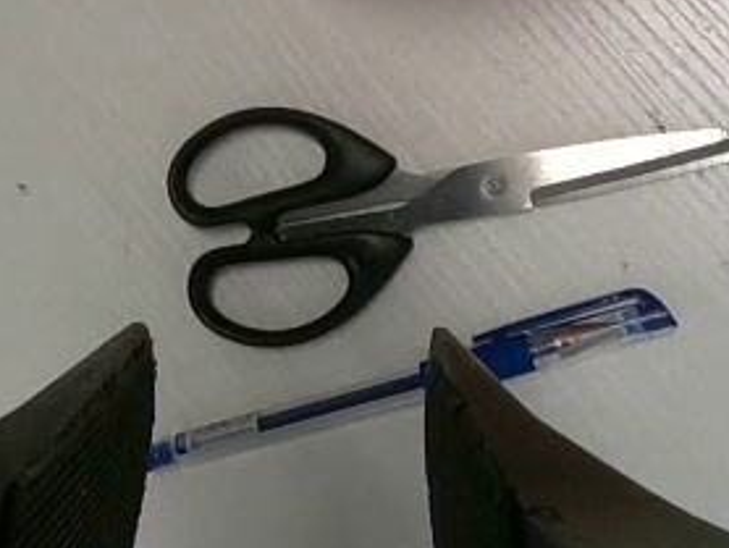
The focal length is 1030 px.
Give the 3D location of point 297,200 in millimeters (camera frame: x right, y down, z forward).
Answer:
(-18, -20, 273)

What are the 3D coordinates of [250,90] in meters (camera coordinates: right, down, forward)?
(-0.031, -0.050, 0.279)

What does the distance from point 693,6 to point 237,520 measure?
0.183m

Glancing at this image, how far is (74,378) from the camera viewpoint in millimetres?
119

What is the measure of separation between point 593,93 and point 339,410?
108 millimetres

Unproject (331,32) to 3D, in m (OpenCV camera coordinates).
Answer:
(-0.009, -0.065, 0.273)

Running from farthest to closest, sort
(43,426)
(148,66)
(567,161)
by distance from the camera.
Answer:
1. (148,66)
2. (567,161)
3. (43,426)

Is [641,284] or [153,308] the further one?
[153,308]

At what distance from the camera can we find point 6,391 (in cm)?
30.2

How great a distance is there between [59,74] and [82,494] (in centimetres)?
21.1

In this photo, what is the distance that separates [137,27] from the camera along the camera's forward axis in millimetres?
283

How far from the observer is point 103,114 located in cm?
28.8

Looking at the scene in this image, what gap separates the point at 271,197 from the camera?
27.4 cm

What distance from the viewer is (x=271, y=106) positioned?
278 millimetres

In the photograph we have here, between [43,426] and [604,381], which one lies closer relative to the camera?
[43,426]

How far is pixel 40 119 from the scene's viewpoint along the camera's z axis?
0.957ft

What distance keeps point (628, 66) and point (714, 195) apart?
39 millimetres

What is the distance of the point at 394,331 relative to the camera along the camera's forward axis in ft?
0.910

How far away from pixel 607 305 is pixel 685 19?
74 mm

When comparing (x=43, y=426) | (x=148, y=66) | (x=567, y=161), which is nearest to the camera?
(x=43, y=426)

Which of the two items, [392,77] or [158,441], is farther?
[158,441]

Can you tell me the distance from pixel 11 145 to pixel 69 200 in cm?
2.4

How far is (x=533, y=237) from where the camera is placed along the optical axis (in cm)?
26.8
